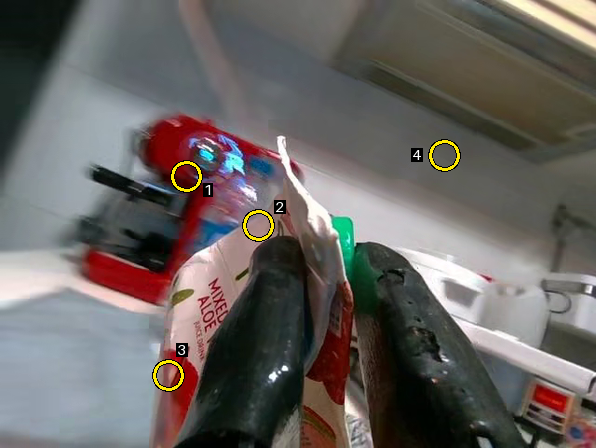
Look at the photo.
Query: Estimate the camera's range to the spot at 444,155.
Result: ~859 mm.
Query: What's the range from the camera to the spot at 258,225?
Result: ~154 mm.
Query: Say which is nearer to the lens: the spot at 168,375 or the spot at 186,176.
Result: The spot at 168,375.
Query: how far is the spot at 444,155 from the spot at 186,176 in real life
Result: ~598 mm.
